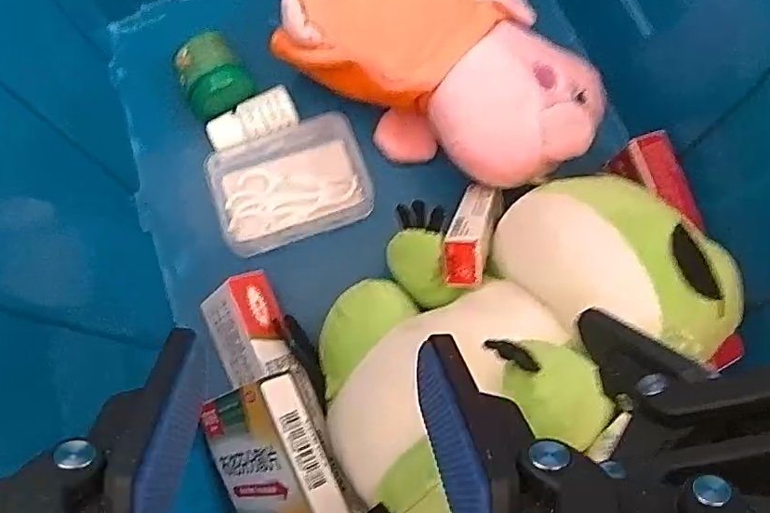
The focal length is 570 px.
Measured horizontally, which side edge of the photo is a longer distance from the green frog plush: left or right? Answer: Left
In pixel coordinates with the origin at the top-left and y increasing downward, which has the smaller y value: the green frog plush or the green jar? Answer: The green jar
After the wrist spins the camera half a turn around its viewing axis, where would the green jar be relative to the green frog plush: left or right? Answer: Right
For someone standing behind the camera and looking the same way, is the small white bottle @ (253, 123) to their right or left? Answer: Left
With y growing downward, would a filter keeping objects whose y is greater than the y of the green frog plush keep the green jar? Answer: No
